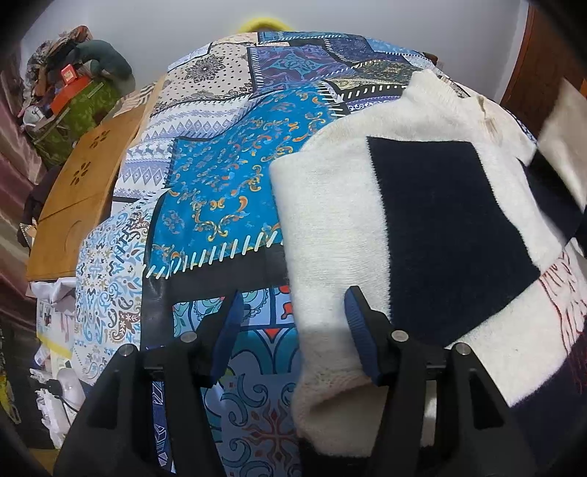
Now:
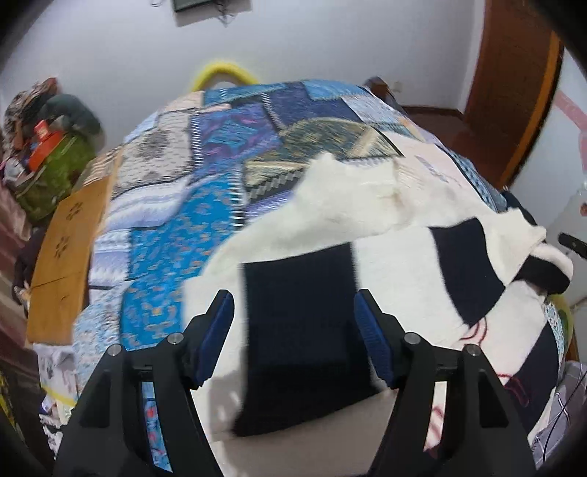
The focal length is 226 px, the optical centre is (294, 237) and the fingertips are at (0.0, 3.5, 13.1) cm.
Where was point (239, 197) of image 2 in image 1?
[331, 97]
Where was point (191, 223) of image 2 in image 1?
[265, 122]
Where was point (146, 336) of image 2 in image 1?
[197, 238]
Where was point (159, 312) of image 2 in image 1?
[223, 205]
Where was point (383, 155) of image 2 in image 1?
[466, 94]
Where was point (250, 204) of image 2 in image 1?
[346, 102]
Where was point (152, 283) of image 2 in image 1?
[208, 180]
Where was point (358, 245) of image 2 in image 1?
[476, 146]
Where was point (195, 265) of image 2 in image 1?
[284, 150]
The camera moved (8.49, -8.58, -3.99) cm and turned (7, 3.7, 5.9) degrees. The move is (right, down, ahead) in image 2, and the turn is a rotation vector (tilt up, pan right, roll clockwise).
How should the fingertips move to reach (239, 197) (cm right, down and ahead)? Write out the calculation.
In image 1: (331, 97)
Lens distortion: too large to triangulate
Estimated depth ~ 28.6 cm
Right of the camera ~ -7.2 cm
Down from the camera ~ -5.1 cm
Offset = (right, down, depth) - fingertips = (-7.2, -5.1, 28.6) - (0.0, 3.5, 13.1) = (-7.2, -8.6, 15.5) cm
Between the fingers? no
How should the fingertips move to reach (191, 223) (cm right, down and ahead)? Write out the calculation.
In image 1: (265, 122)
Lens distortion: too large to triangulate
Estimated depth ~ 30.0 cm
Right of the camera ~ -14.8 cm
Down from the camera ~ -2.0 cm
Offset = (right, down, depth) - fingertips = (-14.8, -2.0, 30.0) - (0.0, 3.5, 13.1) = (-14.8, -5.5, 16.9) cm
Between the fingers? no
